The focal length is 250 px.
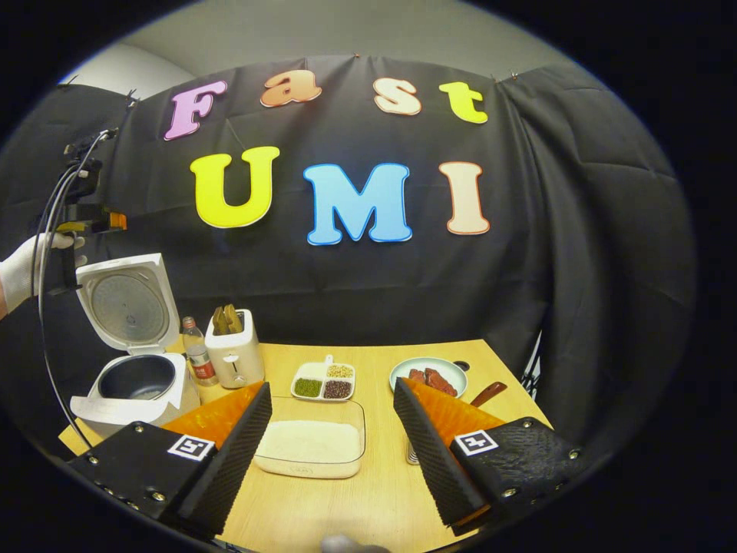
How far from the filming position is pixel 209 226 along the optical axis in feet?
2.33

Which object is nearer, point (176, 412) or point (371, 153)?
point (176, 412)

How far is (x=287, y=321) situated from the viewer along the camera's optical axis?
813mm

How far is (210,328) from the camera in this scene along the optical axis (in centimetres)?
52.8

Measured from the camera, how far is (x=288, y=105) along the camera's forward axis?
64.4 cm

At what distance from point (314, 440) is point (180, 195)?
95.9 cm

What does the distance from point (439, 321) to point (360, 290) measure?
1.057ft

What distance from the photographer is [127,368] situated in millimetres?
310

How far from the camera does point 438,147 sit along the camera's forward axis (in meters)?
0.76

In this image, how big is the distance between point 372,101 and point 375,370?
100.6cm

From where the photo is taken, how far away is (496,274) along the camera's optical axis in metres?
0.86

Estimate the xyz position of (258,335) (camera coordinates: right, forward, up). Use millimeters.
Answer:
(-392, 810, -243)

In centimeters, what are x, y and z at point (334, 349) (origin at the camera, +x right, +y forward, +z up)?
(-10.1, 73.6, -25.8)

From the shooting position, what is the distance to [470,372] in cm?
60.2

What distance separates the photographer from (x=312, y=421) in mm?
430

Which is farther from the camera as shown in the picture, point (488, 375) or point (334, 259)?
point (334, 259)

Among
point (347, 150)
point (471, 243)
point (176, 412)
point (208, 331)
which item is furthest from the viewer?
point (471, 243)

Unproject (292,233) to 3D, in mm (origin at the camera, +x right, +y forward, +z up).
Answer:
(-239, 752, 155)

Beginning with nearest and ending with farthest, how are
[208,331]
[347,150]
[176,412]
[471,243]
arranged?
1. [176,412]
2. [208,331]
3. [347,150]
4. [471,243]

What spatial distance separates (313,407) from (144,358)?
0.41m

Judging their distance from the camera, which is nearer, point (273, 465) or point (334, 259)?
point (273, 465)

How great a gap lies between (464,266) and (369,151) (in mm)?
547

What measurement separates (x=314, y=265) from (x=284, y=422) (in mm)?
535
